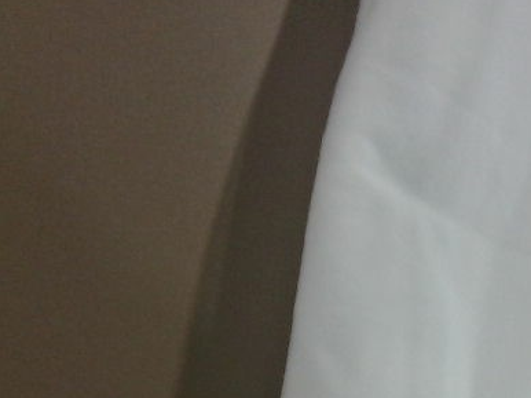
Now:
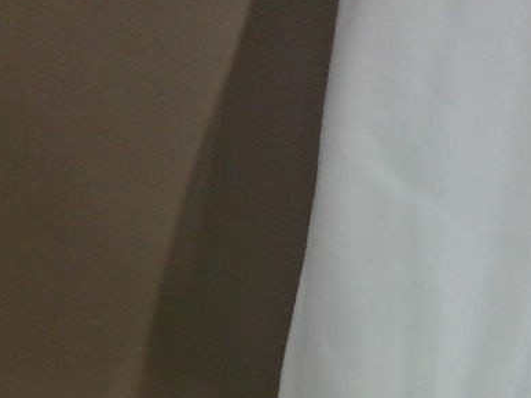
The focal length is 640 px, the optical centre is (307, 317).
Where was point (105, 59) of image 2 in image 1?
[82, 54]
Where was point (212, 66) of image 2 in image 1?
[205, 63]
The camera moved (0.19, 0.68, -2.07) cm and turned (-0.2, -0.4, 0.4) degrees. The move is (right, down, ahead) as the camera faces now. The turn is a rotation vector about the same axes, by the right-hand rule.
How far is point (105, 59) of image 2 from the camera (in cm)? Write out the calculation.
Same point in image 1: (82, 54)
Lens distortion: small
With the camera's turn undone = (82, 54) rotated by (0.2, 0.4, -0.4) degrees = (85, 54)
Disparity in x = 85 - 105 = -20 px
Pixels from centre = 85 - 307 = -222 px
Depth = (focal length × move right - pixels from centre × move ahead) / disparity = (640 × 0.19 - (-222) × (-2.07)) / (-20) = (121.6 - 459.54) / (-20) = -337.94 / (-20) = 16.9 cm
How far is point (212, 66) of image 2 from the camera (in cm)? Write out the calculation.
Same point in image 1: (205, 63)
Lens distortion: small
With the camera's turn undone = (205, 63) rotated by (0.2, 0.4, -0.4) degrees = (208, 61)
Disparity in y = 61 - 66 = -5 px, too small to triangulate
Depth by eye ≈ 17.7 cm
